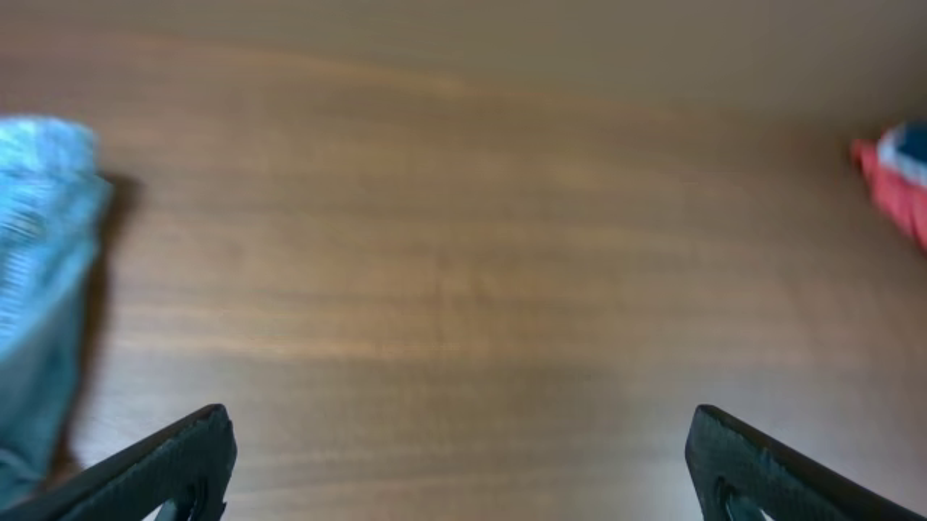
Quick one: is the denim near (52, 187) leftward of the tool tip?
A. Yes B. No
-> A. Yes
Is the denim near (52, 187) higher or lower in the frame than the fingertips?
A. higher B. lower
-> A. higher
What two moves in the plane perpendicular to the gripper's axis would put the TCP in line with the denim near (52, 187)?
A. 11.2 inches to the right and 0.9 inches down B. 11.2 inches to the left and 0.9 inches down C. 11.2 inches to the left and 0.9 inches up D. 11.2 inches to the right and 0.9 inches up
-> B. 11.2 inches to the left and 0.9 inches down
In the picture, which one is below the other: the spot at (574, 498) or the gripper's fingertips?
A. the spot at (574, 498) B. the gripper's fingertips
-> A. the spot at (574, 498)
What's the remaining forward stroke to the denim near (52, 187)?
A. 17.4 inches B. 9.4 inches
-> B. 9.4 inches
